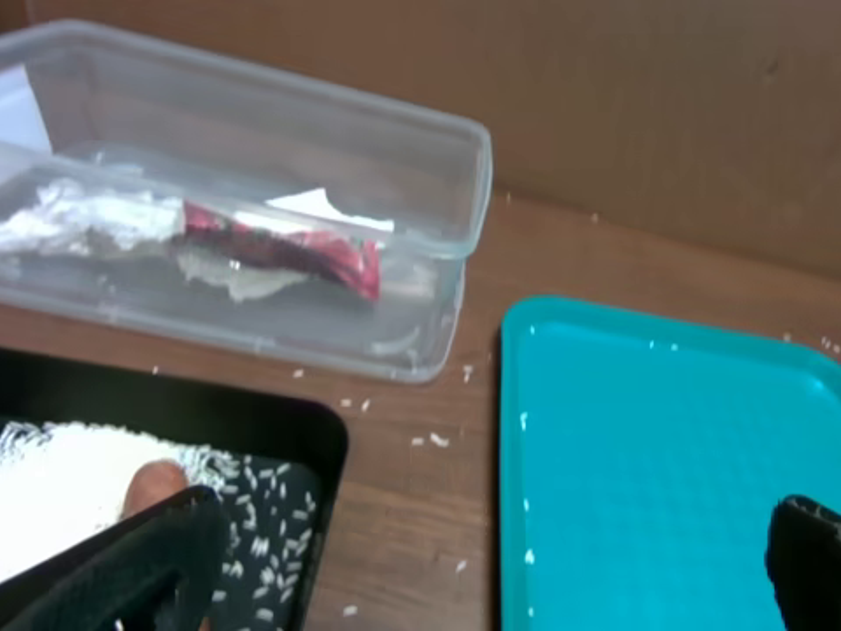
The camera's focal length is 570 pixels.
How far to go forward till I'm level with the black tray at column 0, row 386? I need it in cm. Answer: 15.4 centimeters.
How far left/right must the TCP travel to sit in line with the black tray? I need it in cm. Answer: 23.6 centimeters left.
